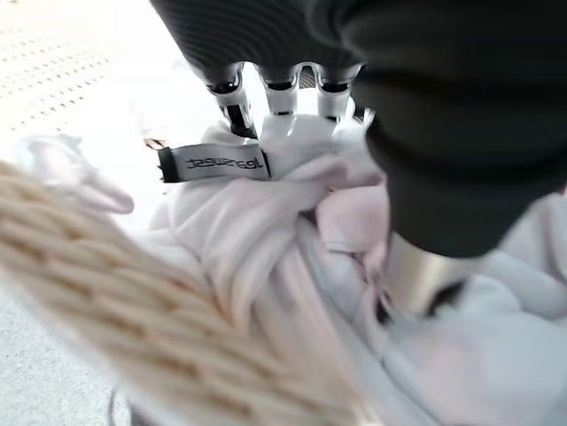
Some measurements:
From where the camera stands, is the surface at <531, 394> or the surface at <105, 355> closer? Reply in plain English. Answer: In this photo, of the surface at <531, 394> and the surface at <105, 355>, the one closer to the camera is the surface at <105, 355>.
